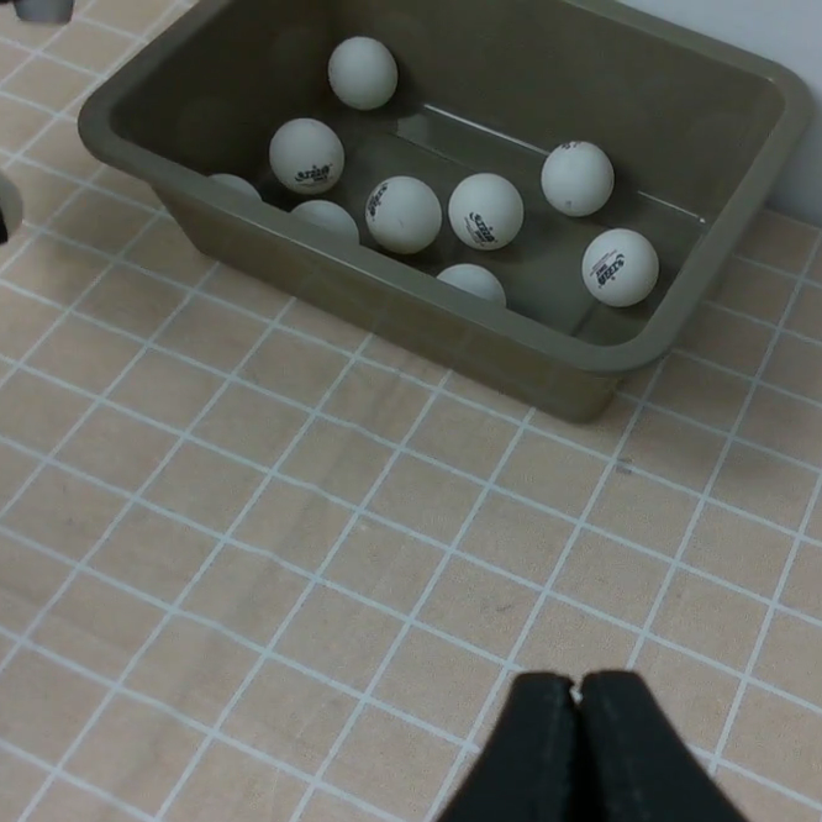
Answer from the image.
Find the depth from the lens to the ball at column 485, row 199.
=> Estimated at 58.4cm.
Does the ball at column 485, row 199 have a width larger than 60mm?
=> no
